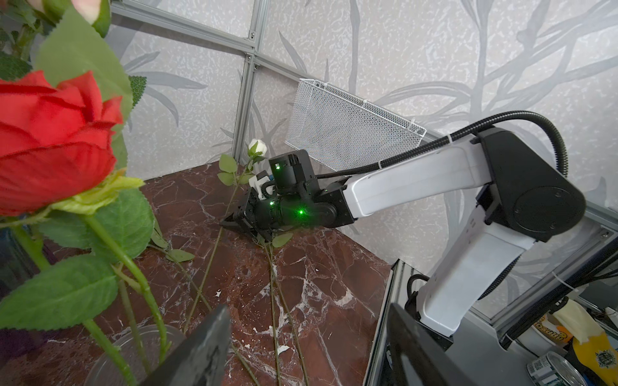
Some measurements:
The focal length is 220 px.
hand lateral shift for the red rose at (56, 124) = 10.9cm to the left
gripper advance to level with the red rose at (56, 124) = 3.7cm
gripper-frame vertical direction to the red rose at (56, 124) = up
